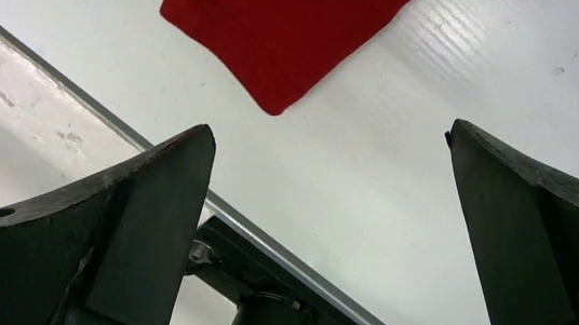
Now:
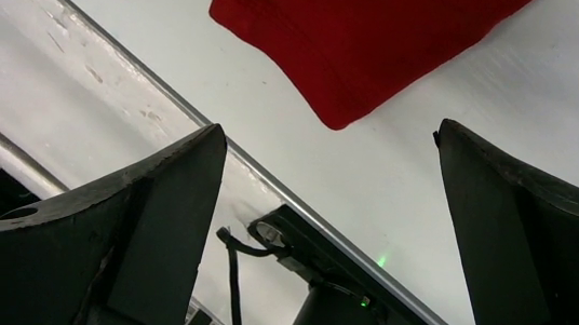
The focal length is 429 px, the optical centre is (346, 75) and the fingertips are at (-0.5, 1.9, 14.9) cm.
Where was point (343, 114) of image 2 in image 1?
[281, 99]
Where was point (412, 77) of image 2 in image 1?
[338, 58]
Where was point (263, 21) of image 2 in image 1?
[210, 19]
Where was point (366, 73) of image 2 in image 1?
[302, 58]
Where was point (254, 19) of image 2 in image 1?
[202, 18]
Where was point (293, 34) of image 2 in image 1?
[237, 29]
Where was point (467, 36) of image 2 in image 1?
[380, 19]
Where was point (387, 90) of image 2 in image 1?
[318, 72]
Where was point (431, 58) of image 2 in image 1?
[354, 40]
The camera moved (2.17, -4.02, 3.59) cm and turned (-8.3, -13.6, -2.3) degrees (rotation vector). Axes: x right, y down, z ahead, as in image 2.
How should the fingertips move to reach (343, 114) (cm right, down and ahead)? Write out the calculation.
Same point in image 1: (281, 99)
Lens distortion: small
Without the rotation = (281, 99) rotated by (8.3, 13.6, 2.3) degrees = (384, 36)
Disparity in y = 36 − 114 = -78 px
Pixels from centre = 36 − 75 = -39 px
Depth = (focal length × move down − pixels from centre × move ahead) ÷ disparity = (429 × (-4.02) − (-39) × 3.59) ÷ (-78) = (-1724.58 − (-140.01)) ÷ (-78) = -1584.57 ÷ (-78) = 20.3 cm
Right of the camera = (x − centre x) × depth ÷ focal length = (343 − 346) × 20.3 ÷ 429 = -0.1 cm
Down from the camera = (y − centre y) × depth ÷ focal length = (114 − 75) × 20.3 ÷ 429 = 1.8 cm
From the fingertips = (right, down, depth) − fingertips = (-0.1, 1.8, 20.3) − (-0.5, 1.9, 14.9) = (0.4, -0.1, 5.4) cm
Between the fingers? no
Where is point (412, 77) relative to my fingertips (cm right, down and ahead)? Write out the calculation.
Same point in image 1: (338, 58)
Lens distortion: small
Without the rotation = (338, 58) rotated by (8.3, 13.6, 2.3) degrees = (444, -5)
Disparity in y = -5 − 77 = -82 px
Pixels from centre = -5 − 75 = -80 px
Depth = (focal length × move down − pixels from centre × move ahead) ÷ disparity = (429 × (-4.02) − (-80) × 3.59) ÷ (-82) = (-1724.58 − (-287.2)) ÷ (-82) = -1437.38 ÷ (-82) = 17.5 cm
Right of the camera = (x − centre x) × depth ÷ focal length = (412 − 346) × 17.5 ÷ 429 = 2.7 cm
Down from the camera = (y − centre y) × depth ÷ focal length = (77 − 75) × 17.5 ÷ 429 = 0.1 cm
From the fingertips = (right, down, depth) − fingertips = (2.7, 0.1, 17.5) − (-0.5, 1.9, 14.9) = (3.2, -1.8, 2.6) cm
Between the fingers? no
